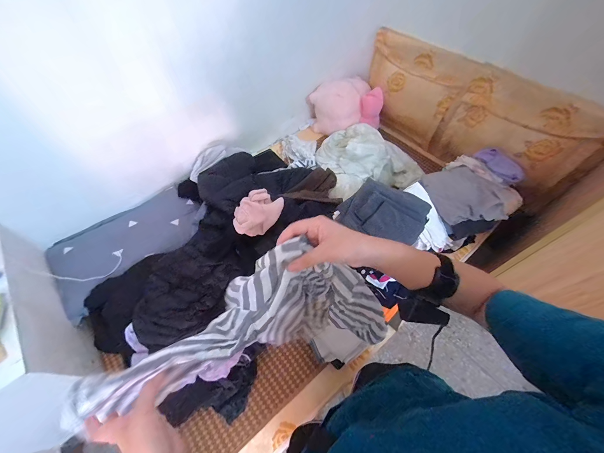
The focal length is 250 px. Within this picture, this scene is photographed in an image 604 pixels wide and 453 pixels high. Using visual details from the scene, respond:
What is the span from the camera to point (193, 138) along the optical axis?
1.554 metres

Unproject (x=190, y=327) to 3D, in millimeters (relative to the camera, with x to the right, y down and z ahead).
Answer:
(-360, 326, 821)

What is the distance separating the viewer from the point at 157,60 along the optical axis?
128.9cm

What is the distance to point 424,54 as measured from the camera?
1.246m

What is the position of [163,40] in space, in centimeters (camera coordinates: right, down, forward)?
(-68.2, -91.7, 125.4)

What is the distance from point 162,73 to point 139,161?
0.504 metres

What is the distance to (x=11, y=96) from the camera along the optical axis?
42.26 inches

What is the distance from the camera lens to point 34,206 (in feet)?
4.078

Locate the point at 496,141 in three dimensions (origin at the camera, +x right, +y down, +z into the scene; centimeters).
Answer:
(87.1, -38.3, 114.4)

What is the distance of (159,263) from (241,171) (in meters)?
0.527

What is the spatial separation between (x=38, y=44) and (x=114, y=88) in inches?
10.91

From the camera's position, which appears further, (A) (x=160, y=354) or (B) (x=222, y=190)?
(B) (x=222, y=190)

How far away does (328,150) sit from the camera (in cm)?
143.4

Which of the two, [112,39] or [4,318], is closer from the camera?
[4,318]

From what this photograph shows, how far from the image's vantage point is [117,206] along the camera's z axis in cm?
152.9

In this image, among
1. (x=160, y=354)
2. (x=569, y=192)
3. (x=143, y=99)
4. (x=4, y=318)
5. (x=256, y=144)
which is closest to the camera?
(x=160, y=354)

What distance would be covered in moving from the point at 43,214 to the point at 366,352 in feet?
5.444

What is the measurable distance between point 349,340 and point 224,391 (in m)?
0.452

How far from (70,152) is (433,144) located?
75.33 inches

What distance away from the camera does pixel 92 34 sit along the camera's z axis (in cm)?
114.3

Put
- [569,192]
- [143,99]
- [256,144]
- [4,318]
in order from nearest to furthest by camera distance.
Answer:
[4,318] → [569,192] → [143,99] → [256,144]

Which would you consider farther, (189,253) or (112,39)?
(112,39)

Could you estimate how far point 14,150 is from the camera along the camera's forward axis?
1.145 meters
